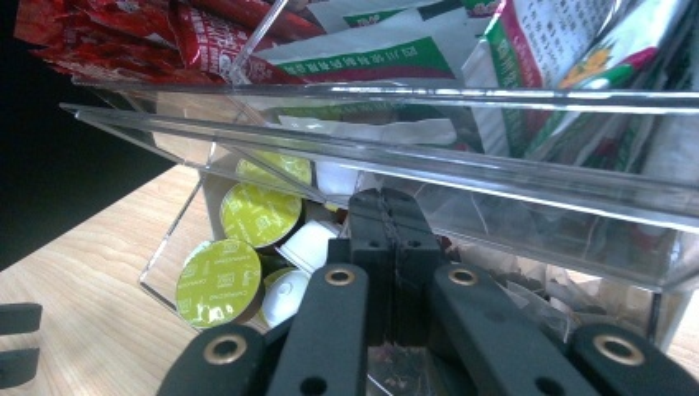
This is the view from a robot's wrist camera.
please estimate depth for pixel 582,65 I'd say 92 mm.
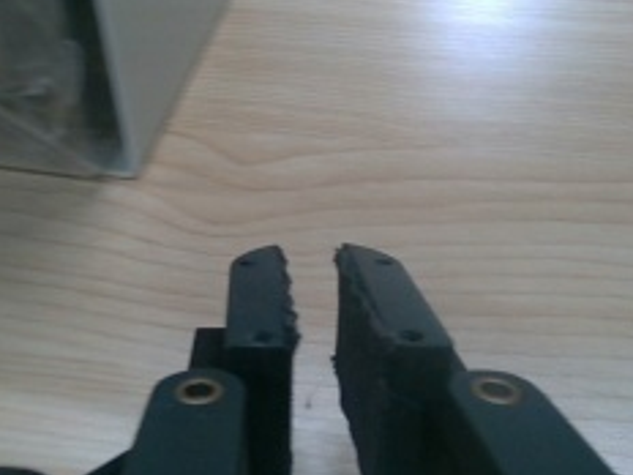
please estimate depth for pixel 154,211 I'd say 173 mm.
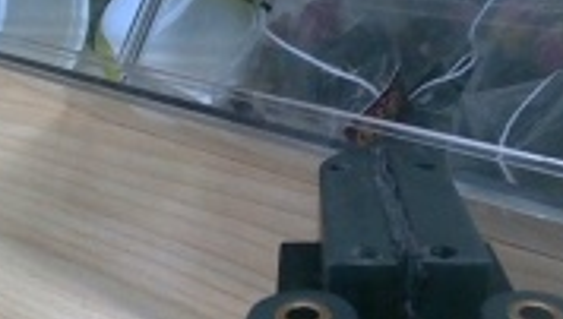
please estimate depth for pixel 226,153 I'd say 265 mm.
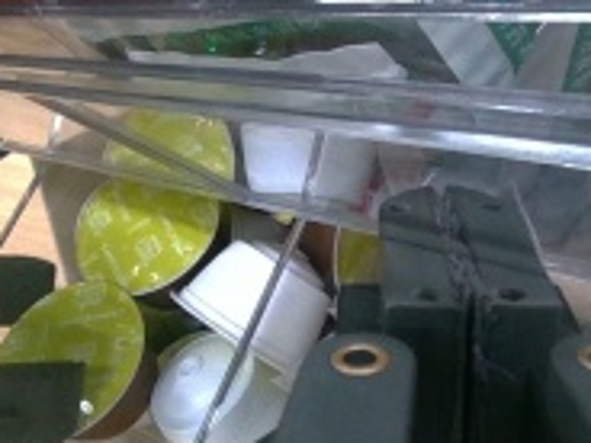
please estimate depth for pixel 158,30 I'd say 116 mm.
